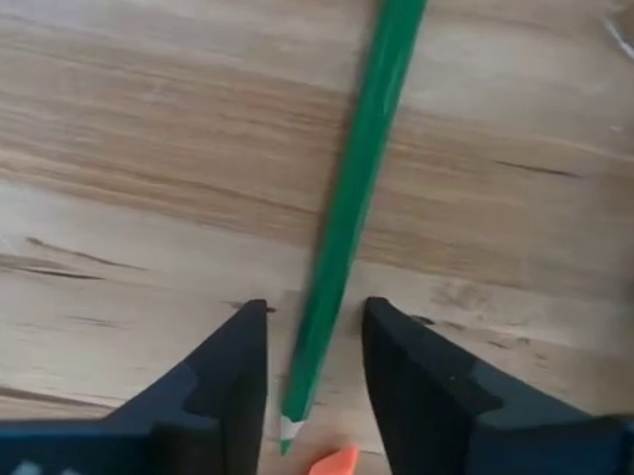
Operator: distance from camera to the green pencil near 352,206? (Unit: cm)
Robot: 10 cm
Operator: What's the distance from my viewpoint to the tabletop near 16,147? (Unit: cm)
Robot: 9 cm
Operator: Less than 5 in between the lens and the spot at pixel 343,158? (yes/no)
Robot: Yes
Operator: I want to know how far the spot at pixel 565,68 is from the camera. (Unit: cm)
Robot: 9 cm
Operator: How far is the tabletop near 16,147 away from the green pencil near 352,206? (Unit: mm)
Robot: 67 mm
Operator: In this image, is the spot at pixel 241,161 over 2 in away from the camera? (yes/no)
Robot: Yes
